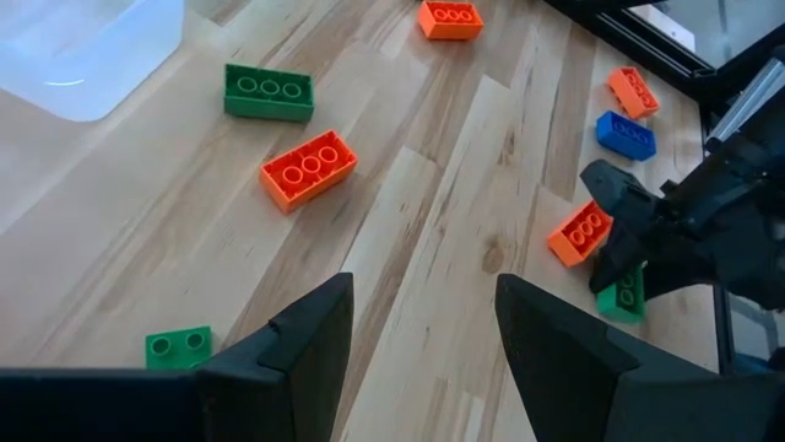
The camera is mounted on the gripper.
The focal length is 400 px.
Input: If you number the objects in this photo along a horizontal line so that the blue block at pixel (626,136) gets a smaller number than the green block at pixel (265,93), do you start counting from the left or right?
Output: right
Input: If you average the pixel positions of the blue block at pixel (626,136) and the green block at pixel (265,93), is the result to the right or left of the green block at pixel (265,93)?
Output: right
